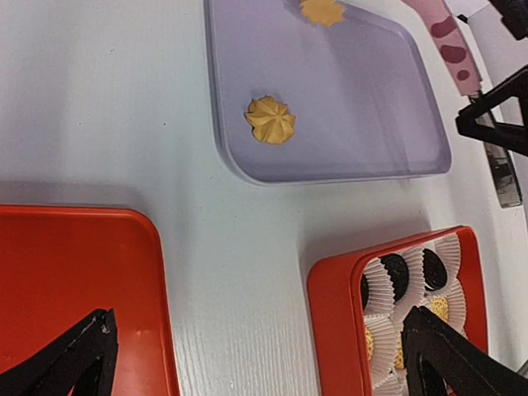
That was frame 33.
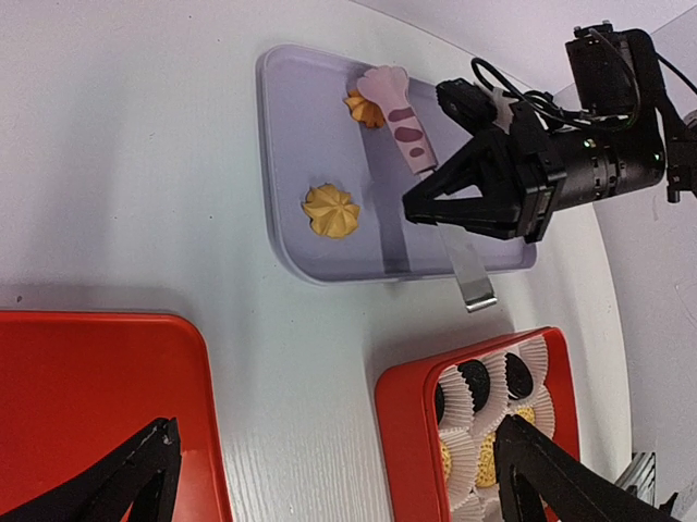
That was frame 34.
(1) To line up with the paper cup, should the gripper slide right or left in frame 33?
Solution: right
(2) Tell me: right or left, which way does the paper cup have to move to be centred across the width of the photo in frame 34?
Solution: left
